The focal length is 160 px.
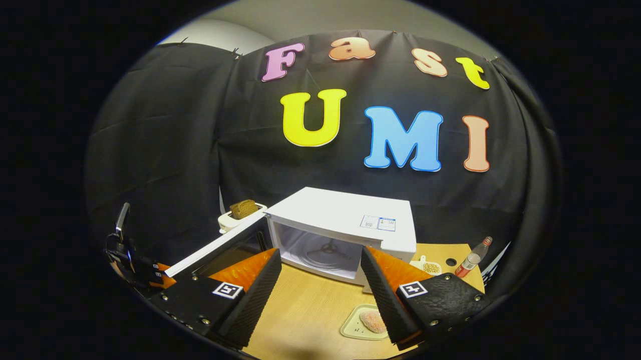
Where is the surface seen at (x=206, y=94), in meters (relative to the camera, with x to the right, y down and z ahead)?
(-0.769, -0.678, 0.690)

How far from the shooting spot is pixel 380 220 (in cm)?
38.6

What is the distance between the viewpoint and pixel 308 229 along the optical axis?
37.7cm

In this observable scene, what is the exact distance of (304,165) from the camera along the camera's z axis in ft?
2.371

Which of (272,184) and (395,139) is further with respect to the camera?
(272,184)

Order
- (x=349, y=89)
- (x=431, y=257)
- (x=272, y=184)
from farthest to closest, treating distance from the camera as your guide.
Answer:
(x=272, y=184) → (x=349, y=89) → (x=431, y=257)

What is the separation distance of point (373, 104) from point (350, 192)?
0.436 metres

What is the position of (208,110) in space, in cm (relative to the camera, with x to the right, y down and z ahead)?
(-71.9, -52.5, 72.4)

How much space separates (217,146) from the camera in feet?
2.796

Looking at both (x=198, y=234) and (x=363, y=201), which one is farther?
(x=198, y=234)

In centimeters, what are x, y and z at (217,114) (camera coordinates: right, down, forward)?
(-65.6, -49.6, 76.0)

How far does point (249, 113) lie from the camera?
0.747 m

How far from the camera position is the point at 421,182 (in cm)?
56.5

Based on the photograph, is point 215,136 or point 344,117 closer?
point 344,117

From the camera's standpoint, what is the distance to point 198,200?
814 millimetres

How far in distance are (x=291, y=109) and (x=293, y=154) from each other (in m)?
0.249

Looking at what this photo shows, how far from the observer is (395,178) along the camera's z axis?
0.602 m

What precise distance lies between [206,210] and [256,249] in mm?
722

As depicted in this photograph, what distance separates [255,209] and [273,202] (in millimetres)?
216

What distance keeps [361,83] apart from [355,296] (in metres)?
0.877

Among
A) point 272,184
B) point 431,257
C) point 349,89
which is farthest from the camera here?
point 272,184

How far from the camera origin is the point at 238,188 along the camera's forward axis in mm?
861

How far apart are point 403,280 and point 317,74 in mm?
832
